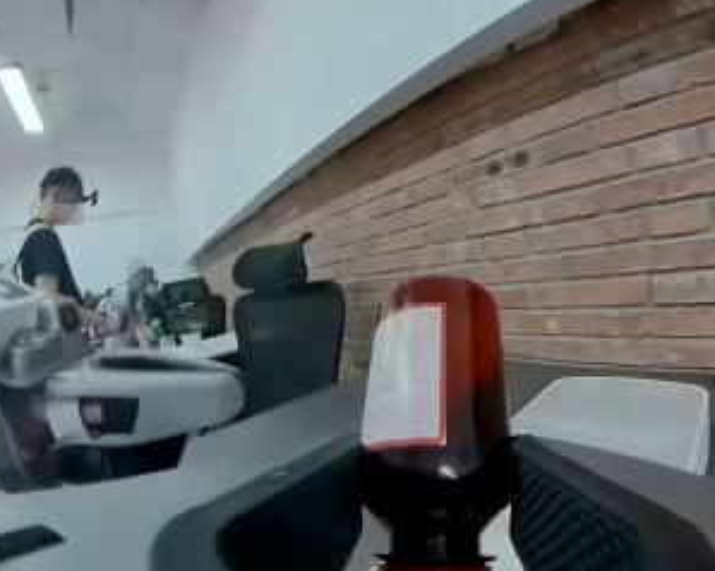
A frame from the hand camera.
1. What's the camera depth reading for point 344,92? [cm]
The z-distance from the camera to point 344,92 is 96.1 centimeters.
2. Say how far the bottle seen at 435,416 is from point 195,58. [cm]
Measured in 3D, the distance from the bottle seen at 435,416 to point 195,58 is 357.3 centimeters.
3. How far does the camera sit from the bottle seen at 435,416? [cm]
The bottle seen at 435,416 sits 9.1 centimeters from the camera.
4. What's the camera depth reading for point 401,236? [cm]
Point 401,236 lies at roughly 108.7 centimeters from the camera.
5. How far is point 195,58 from where the picture was taken? [cm]
The camera is separated from point 195,58 by 273.8 centimeters.
6. How far are point 178,87 and point 471,382 from each other? [cm]
From point 178,87 to point 471,382 it is 455.3 centimeters.
